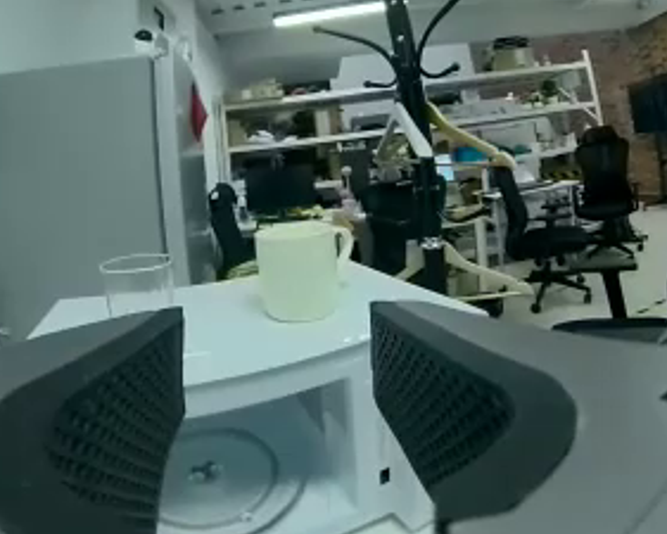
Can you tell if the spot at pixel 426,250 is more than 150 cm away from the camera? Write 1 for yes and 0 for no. 0
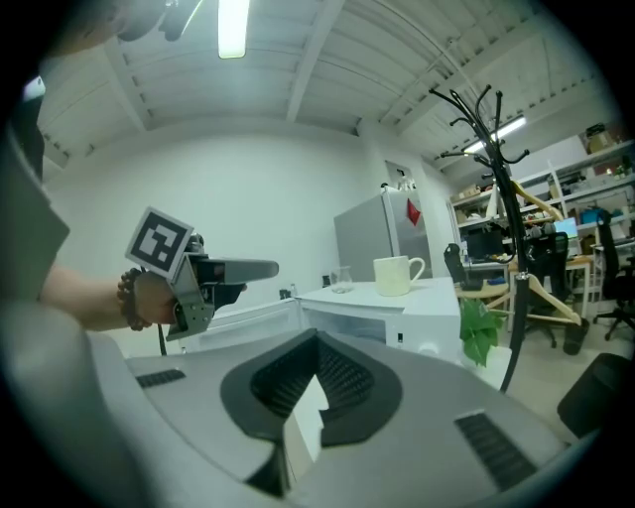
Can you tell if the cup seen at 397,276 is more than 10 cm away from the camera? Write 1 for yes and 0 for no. 1
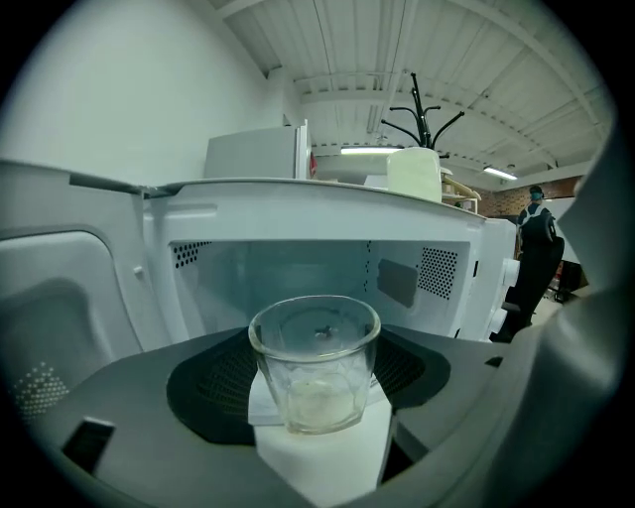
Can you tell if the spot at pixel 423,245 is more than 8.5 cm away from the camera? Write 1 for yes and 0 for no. 1
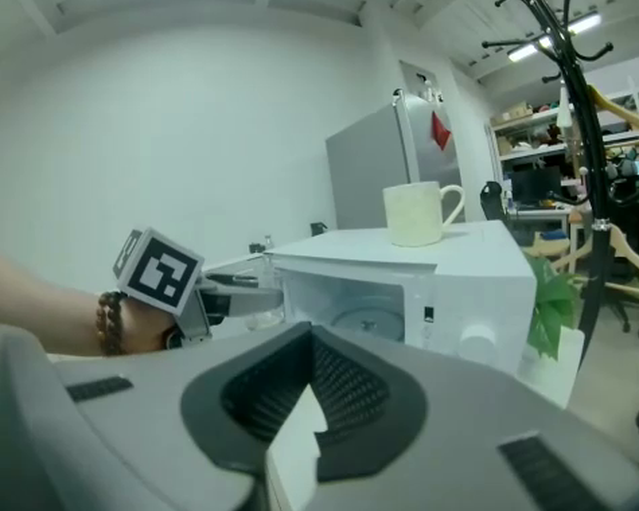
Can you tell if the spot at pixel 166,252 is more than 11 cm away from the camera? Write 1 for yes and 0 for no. 1
